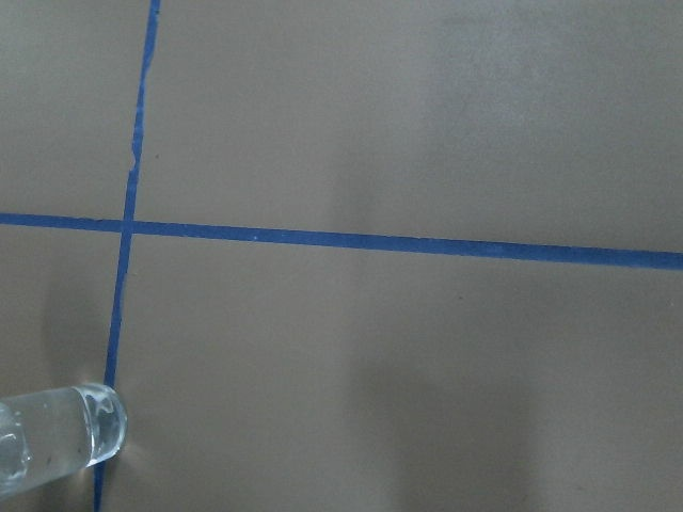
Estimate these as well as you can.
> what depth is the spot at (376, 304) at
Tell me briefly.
Approximately 33.4 cm.
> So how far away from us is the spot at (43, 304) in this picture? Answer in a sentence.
The depth is 41.4 cm.
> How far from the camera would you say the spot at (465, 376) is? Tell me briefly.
About 31.5 cm.
